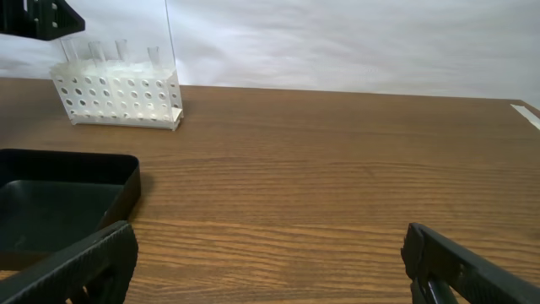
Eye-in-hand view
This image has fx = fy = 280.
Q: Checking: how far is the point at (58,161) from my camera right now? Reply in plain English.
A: The point at (58,161) sits about 12.6 in away.
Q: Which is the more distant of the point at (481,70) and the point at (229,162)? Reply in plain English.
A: It's the point at (481,70).
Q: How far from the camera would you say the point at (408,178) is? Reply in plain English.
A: Somewhere near 14.9 in.
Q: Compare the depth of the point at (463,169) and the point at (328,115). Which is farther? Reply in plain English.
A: I'd go with the point at (328,115).
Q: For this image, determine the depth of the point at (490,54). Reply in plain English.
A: The point at (490,54) sits about 22.0 in away.
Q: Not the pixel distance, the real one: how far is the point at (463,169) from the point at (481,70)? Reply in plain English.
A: About 12.3 in apart.
